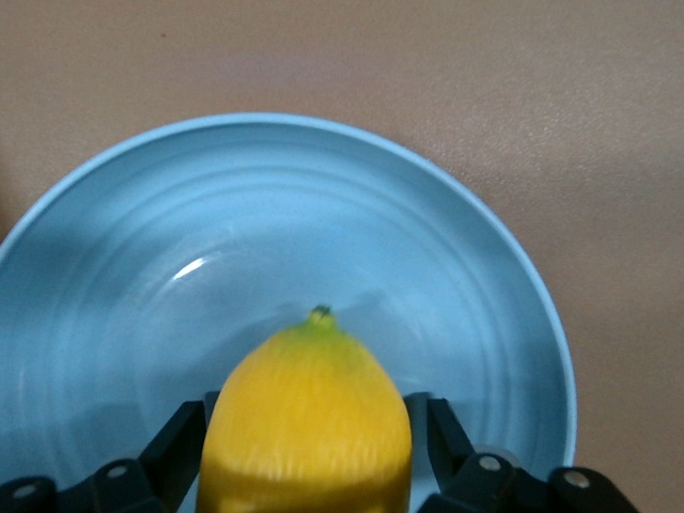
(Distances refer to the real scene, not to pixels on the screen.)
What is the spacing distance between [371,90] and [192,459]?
0.139 meters

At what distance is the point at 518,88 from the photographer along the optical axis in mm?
142

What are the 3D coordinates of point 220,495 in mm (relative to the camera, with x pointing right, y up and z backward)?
(-30, -57, -99)

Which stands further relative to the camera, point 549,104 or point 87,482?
point 549,104

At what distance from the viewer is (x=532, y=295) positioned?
133mm

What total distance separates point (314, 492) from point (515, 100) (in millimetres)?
136

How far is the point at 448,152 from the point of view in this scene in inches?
5.70

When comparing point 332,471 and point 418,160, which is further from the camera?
point 418,160

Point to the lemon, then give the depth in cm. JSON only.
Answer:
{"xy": [306, 418], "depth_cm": 10.4}

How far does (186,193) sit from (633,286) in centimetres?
16.1

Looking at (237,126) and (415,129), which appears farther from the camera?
(415,129)

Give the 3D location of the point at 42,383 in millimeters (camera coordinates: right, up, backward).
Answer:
(-106, -44, -144)

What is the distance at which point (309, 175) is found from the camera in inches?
5.34

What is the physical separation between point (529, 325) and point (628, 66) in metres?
0.095

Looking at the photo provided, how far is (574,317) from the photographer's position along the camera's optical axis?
0.151m

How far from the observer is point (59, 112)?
0.479ft

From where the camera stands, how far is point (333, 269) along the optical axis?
14.5 centimetres

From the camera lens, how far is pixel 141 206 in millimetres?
136

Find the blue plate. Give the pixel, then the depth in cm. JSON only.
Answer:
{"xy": [267, 214], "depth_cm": 14.1}
